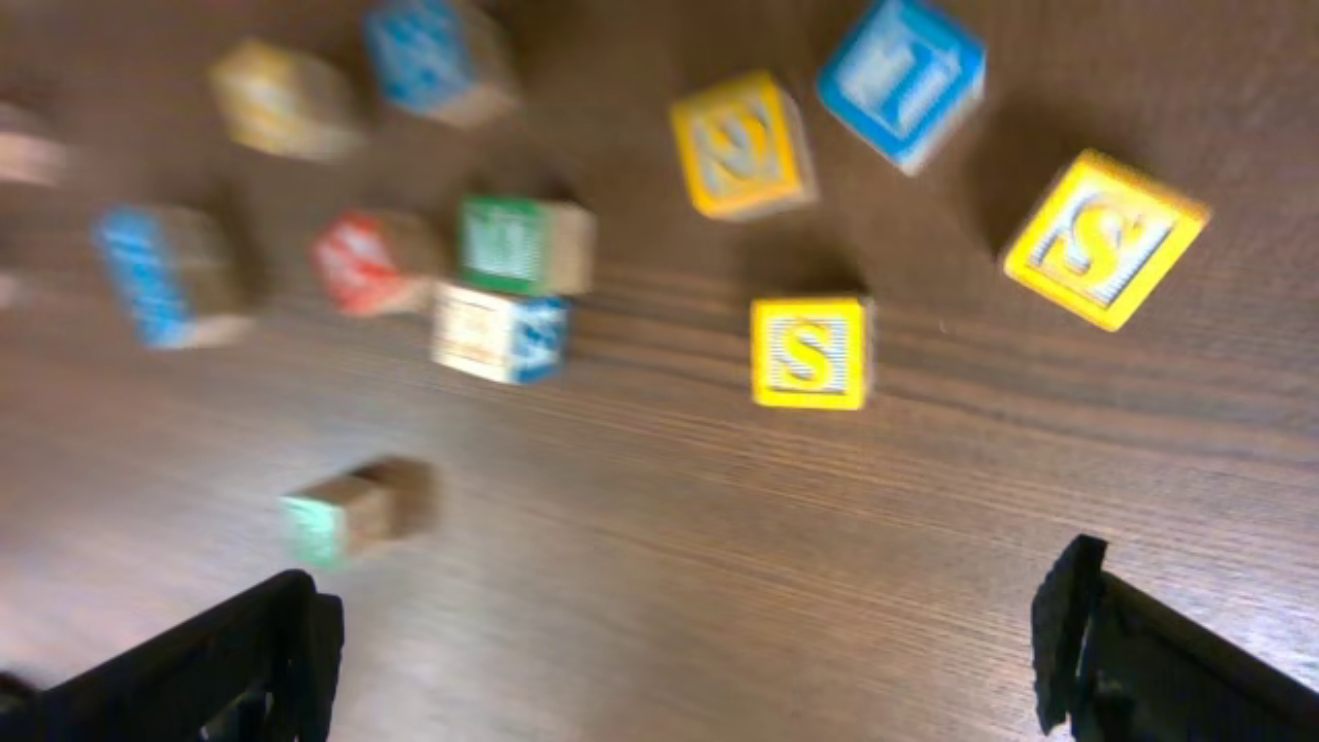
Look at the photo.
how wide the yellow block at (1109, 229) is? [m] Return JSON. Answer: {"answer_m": 0.032}
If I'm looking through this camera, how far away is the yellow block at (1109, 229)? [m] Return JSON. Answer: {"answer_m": 0.158}
